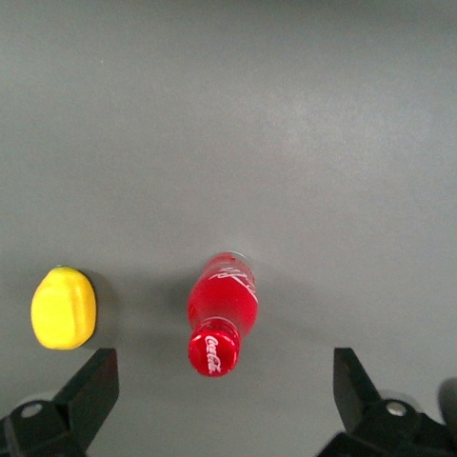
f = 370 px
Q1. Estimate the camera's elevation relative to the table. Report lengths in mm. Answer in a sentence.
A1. It's 362 millimeters up.

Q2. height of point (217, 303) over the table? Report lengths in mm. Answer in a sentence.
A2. It's 140 millimeters up.

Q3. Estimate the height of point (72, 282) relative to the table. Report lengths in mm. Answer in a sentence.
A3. It's 30 millimeters up.

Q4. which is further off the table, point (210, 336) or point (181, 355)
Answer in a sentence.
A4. Point (210, 336) is higher.

